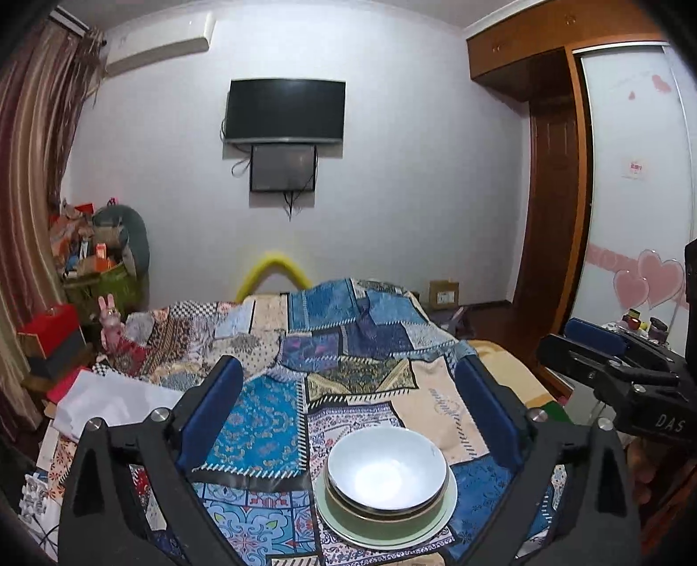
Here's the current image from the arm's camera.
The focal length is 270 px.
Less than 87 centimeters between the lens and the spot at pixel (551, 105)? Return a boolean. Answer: false
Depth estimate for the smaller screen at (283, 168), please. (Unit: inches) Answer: 58.9 inches
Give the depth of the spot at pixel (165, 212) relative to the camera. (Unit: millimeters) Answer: 1427 millimeters
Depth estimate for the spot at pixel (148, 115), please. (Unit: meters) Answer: 1.186 meters
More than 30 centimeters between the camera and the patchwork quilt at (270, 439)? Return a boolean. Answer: true
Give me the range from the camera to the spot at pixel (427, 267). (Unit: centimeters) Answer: 202.5 centimeters
